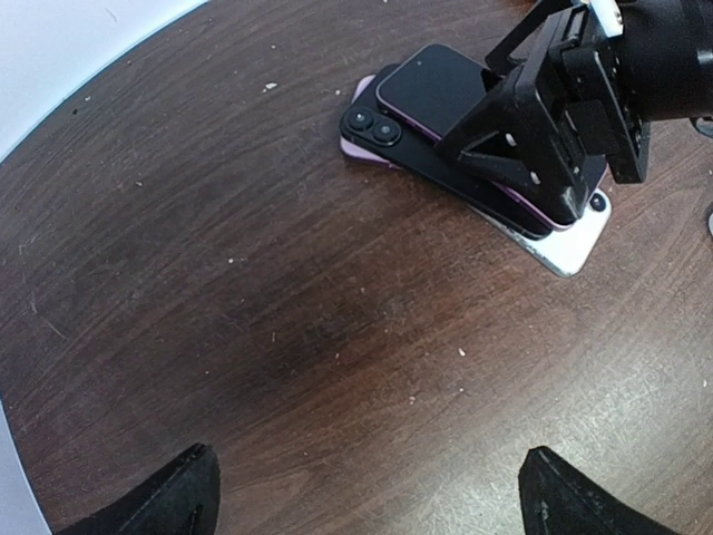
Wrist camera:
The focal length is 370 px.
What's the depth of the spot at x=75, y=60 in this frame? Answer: 279 millimetres
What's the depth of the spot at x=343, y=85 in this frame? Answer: 255 millimetres
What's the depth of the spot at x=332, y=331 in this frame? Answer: 216 millimetres
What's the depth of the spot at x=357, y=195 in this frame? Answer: 234 millimetres
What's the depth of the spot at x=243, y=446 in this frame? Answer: 203 millimetres
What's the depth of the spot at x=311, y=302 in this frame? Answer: 220 millimetres
